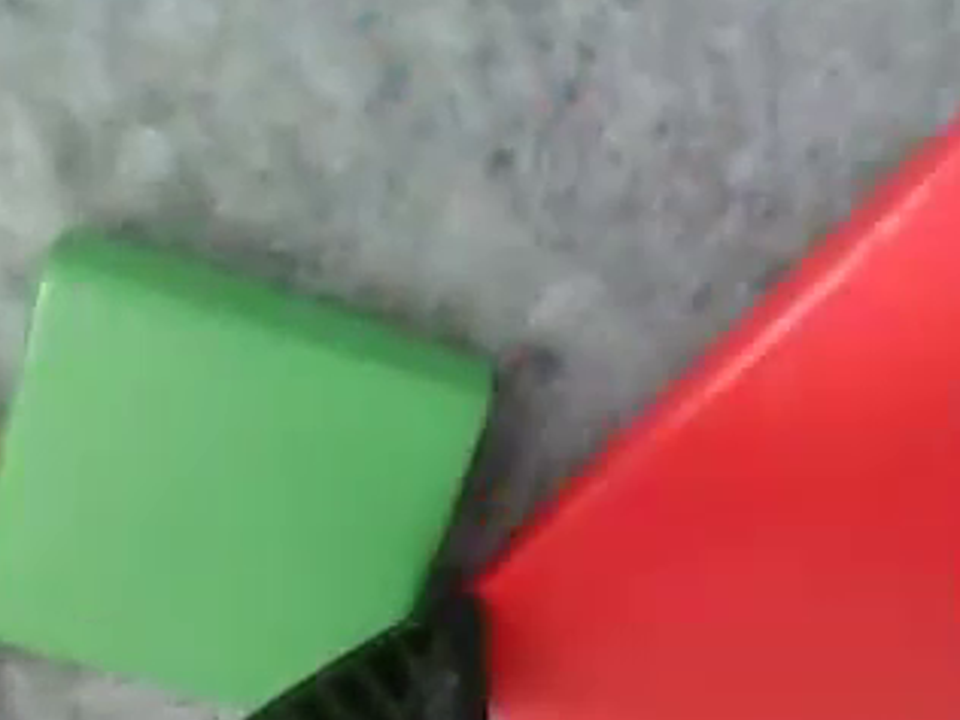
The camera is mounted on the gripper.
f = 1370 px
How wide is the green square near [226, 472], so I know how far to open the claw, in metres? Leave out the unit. 0.036
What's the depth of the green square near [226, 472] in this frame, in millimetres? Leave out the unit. 111
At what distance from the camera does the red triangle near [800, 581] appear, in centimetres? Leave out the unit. 11.5
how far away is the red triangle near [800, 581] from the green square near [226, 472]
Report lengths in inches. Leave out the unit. 1.9
